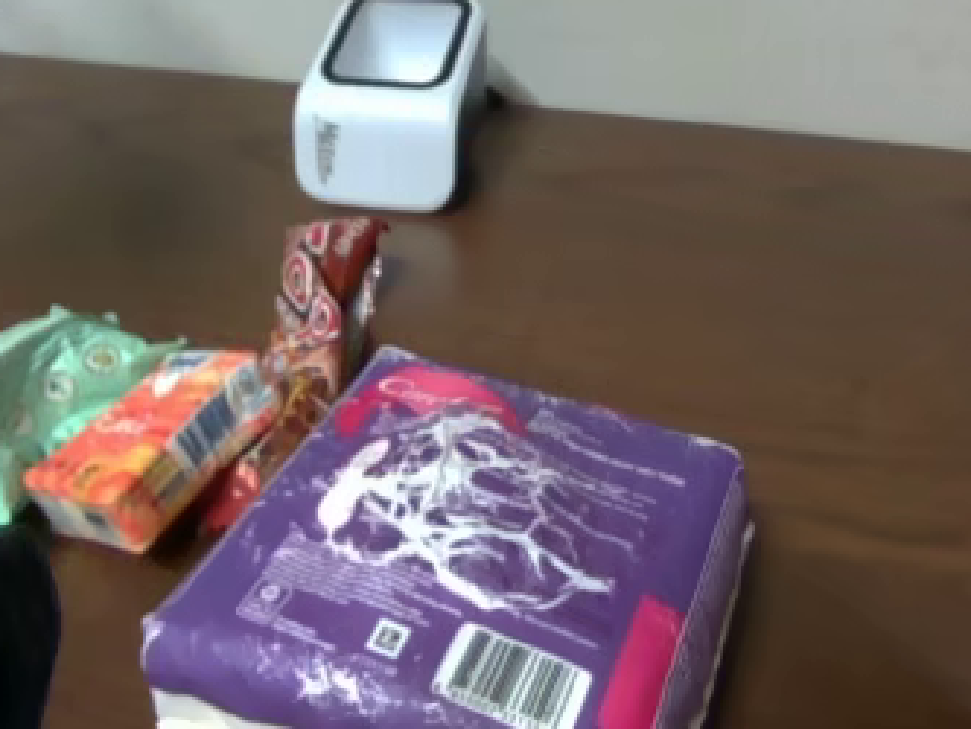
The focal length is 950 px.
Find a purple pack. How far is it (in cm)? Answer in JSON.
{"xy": [462, 558], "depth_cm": 22.8}
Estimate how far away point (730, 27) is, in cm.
55.0
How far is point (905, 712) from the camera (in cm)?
25.7
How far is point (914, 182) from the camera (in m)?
0.520
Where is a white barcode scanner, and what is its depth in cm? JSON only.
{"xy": [392, 97], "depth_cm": 46.6}
